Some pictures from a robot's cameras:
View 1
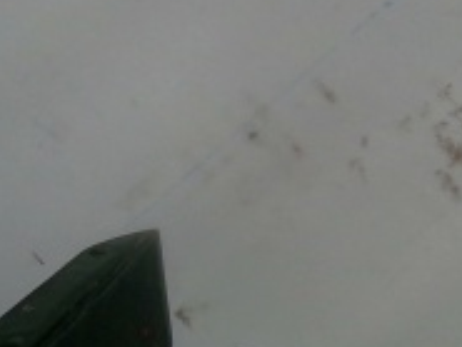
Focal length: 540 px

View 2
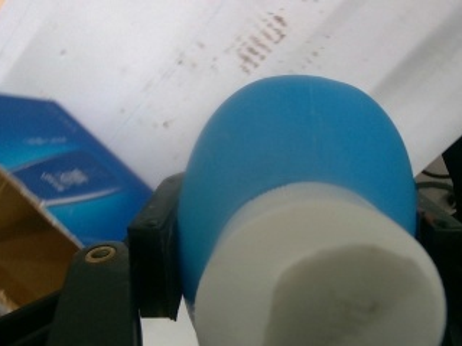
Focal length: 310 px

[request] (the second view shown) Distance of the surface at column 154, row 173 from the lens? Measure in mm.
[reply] Looking through the camera, the surface at column 154, row 173 is about 392 millimeters away.
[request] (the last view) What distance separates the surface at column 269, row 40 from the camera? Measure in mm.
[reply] Measured from the camera, the surface at column 269, row 40 is 351 millimeters away.
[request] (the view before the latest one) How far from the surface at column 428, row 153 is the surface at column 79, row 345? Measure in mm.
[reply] The distance separating the surface at column 79, row 345 and the surface at column 428, row 153 is roughly 168 millimeters.
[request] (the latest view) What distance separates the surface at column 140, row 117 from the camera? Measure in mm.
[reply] The surface at column 140, row 117 appears at a camera distance of 380 millimeters.
